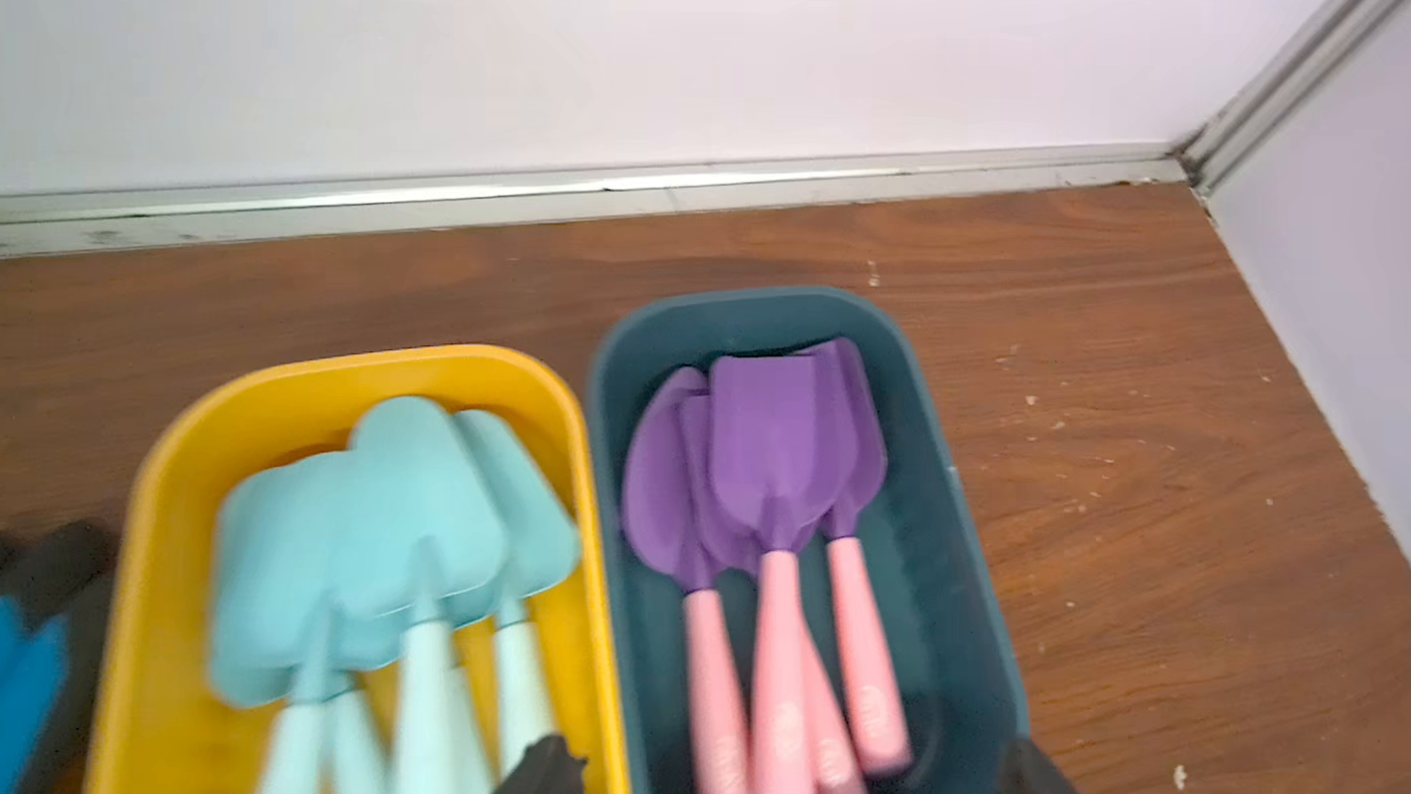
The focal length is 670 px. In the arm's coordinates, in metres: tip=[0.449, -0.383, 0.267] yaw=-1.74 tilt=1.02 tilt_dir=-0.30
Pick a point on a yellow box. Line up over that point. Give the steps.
Yellow box: pixel (155, 547)
Where the gripper would land: (663, 778)
Gap right in the image: about -0.193 m
Gap up in the image: about 0.066 m
Image right, in the arm's axes = (cos(yaw), sin(yaw)) = (cos(-1.74), sin(-1.74)) = (-0.168, -0.986)
Image up, in the arm's axes = (-sin(yaw), cos(yaw)) = (0.986, -0.168)
Move = gap right * image right + gap up * image up = -0.193 * (-0.168, -0.986) + 0.066 * (0.986, -0.168) = (0.098, 0.179) m
Goal = tip + move = (0.449, -0.383) + (0.098, 0.179) = (0.547, -0.204) m
Length of the move = sqrt(0.098^2 + 0.179^2) = 0.204 m
Lined up before the move (within 0.02 m)? 0.204 >= 0.02, so no
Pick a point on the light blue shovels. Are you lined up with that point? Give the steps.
Light blue shovels: pixel (396, 517)
Where the gripper would land: (663, 778)
Gap right in the image: about -0.120 m
Gap up in the image: about 0.087 m
Image right, in the arm's axes = (cos(yaw), sin(yaw)) = (cos(-1.74), sin(-1.74)) = (-0.168, -0.986)
Image up, in the arm's axes = (-sin(yaw), cos(yaw)) = (0.986, -0.168)
Move = gap right * image right + gap up * image up = -0.120 * (-0.168, -0.986) + 0.087 * (0.986, -0.168) = (0.106, 0.104) m
Goal = tip + move = (0.449, -0.383) + (0.106, 0.104) = (0.555, -0.279) m
Length of the move = sqrt(0.106^2 + 0.104^2) = 0.148 m
Lined up (within 0.02 m)? 0.148 >= 0.02, so no
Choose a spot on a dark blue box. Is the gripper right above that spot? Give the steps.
Dark blue box: pixel (943, 527)
Where the gripper would land: (663, 778)
Gap right in the image: about 0.129 m
Gap up in the image: about 0.102 m
Image right, in the arm's axes = (cos(yaw), sin(yaw)) = (cos(-1.74), sin(-1.74)) = (-0.168, -0.986)
Image up, in the arm's axes = (-sin(yaw), cos(yaw)) = (0.986, -0.168)
Move = gap right * image right + gap up * image up = 0.129 * (-0.168, -0.986) + 0.102 * (0.986, -0.168) = (0.079, -0.144) m
Goal = tip + move = (0.449, -0.383) + (0.079, -0.144) = (0.528, -0.527) m
Length of the move = sqrt(0.079^2 + (-0.144)^2) = 0.164 m
Lined up (within 0.02 m)? 0.164 >= 0.02, so no
